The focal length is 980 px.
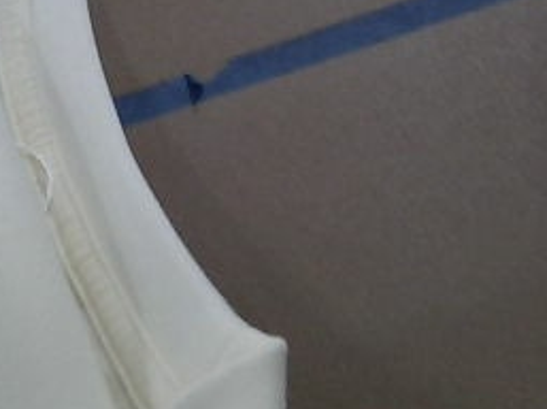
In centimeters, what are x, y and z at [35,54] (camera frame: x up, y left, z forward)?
(3.9, 6.2, 25.1)

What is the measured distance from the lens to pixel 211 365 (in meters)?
0.199

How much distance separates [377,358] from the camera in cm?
21.7

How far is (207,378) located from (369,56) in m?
0.101

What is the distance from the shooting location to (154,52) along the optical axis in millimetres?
265

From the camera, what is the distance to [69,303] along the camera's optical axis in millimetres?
207

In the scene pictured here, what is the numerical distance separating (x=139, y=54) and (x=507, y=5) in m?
0.096

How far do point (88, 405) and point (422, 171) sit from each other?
0.316 ft

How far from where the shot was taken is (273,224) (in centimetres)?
23.4

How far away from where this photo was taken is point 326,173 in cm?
23.9

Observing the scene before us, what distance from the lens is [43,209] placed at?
22.4 cm

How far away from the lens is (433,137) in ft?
0.789

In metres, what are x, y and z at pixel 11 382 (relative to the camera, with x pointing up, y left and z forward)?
(-0.036, 0.054, 0.197)

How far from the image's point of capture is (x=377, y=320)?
220mm

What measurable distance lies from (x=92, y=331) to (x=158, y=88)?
77 mm

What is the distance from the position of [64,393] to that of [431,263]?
8.7 centimetres

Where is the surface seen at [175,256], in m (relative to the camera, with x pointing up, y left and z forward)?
(-0.011, 0.021, 0.213)

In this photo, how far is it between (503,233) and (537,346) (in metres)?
0.027
